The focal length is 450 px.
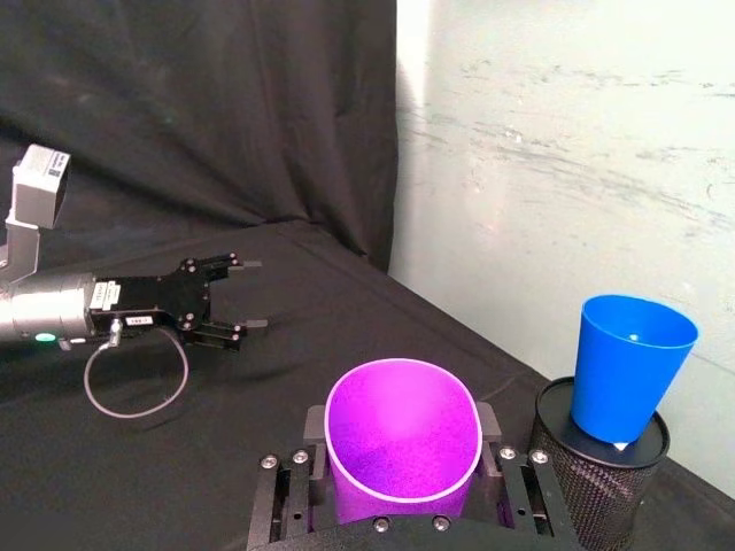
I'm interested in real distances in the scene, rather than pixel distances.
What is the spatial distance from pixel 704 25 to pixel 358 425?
24.73 inches

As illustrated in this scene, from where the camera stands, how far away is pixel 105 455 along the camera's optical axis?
0.396 meters

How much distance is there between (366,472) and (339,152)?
0.731m

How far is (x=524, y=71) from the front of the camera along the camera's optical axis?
0.739 m

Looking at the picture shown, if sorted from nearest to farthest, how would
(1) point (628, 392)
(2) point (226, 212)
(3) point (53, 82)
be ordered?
(1) point (628, 392) → (3) point (53, 82) → (2) point (226, 212)

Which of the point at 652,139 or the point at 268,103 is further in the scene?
the point at 268,103

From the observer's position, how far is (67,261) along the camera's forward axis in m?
0.752

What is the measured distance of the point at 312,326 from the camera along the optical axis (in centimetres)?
58.6

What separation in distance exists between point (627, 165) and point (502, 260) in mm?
298

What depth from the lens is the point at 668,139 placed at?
1.889 ft

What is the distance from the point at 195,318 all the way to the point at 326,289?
28.8 cm

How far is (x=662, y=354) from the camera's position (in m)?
0.247

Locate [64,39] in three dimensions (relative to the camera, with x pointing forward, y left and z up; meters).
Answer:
(0.623, 0.420, 0.329)

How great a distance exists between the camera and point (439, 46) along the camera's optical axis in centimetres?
89.2

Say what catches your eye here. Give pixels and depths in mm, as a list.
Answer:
- blue cup (626, 367): 258 mm
- purple cup (403, 442): 172 mm

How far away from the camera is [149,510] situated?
34.9 cm

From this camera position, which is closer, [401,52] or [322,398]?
[322,398]

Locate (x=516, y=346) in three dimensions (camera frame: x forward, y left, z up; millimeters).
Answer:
(903, -299, -140)
